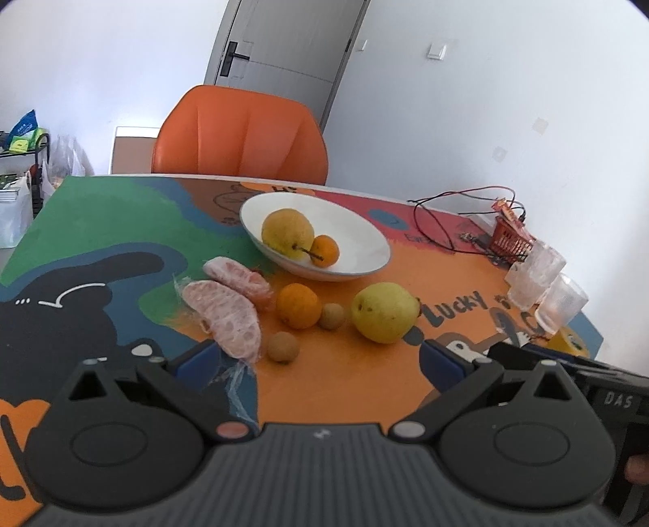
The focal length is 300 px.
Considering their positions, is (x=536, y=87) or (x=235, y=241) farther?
(x=536, y=87)

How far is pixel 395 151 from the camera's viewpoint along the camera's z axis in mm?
1382

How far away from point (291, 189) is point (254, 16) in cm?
157.2

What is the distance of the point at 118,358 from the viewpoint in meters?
0.190

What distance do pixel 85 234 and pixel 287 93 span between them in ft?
6.010

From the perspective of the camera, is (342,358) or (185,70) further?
(185,70)

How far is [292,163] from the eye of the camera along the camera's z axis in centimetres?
80.2

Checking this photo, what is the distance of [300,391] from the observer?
0.751 ft

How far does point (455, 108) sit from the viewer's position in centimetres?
104.1

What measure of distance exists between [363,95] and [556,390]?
1872 millimetres

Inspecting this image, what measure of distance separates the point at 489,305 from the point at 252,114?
0.752 meters

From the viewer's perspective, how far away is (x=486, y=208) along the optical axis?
38.16 inches

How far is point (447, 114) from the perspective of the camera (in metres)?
1.086

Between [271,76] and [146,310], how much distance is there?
6.157 feet

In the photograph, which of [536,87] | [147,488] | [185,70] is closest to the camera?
[147,488]

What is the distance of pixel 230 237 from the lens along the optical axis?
38.2 cm

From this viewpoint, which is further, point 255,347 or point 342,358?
point 342,358

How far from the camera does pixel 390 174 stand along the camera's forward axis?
1.425m

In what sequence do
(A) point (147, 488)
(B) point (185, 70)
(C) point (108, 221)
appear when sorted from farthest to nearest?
1. (B) point (185, 70)
2. (C) point (108, 221)
3. (A) point (147, 488)

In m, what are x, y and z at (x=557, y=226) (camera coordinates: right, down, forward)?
(0.750, -0.138, 0.728)

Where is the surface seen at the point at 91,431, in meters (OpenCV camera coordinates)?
(-0.052, 0.037, 0.046)

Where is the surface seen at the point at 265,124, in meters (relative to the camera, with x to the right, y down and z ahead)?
(-0.154, -0.408, 0.765)

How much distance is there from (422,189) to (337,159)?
771 millimetres
